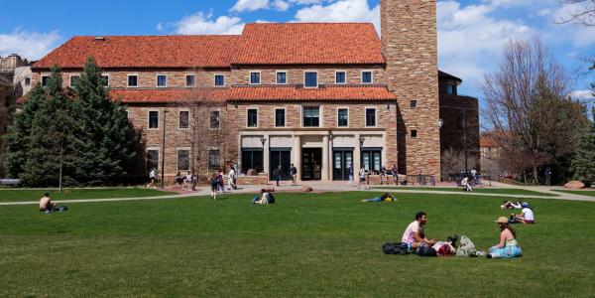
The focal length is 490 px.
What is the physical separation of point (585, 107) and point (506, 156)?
7921mm

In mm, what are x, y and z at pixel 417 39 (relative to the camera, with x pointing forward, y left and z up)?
(44812, -10984, 9989)

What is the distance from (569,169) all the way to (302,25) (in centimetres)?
2870

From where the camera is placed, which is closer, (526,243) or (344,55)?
(526,243)

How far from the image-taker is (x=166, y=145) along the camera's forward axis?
150ft

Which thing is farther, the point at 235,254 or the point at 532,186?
the point at 532,186

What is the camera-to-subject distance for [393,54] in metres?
44.7

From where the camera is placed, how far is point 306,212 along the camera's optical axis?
2045 centimetres

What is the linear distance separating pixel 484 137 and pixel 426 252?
42968mm

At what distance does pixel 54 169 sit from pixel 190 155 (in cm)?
1098

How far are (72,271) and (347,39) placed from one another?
42987mm

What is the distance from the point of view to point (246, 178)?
1464 inches

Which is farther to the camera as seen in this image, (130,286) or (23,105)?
(23,105)

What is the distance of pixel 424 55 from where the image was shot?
4475cm

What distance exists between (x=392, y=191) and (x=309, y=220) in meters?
13.8

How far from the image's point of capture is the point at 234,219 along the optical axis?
60.2 ft

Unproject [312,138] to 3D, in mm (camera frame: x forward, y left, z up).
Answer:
(42906, -1342, 909)

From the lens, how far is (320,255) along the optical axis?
10438 mm

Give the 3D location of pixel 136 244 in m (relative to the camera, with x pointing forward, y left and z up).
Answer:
(12.27, 4.02, -2.39)

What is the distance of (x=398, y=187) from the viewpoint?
112 ft

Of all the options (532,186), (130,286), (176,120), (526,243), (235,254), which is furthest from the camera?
(176,120)

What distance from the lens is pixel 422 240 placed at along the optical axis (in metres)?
11.5

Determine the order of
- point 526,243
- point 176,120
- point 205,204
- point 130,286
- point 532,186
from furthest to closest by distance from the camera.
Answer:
1. point 176,120
2. point 532,186
3. point 205,204
4. point 526,243
5. point 130,286
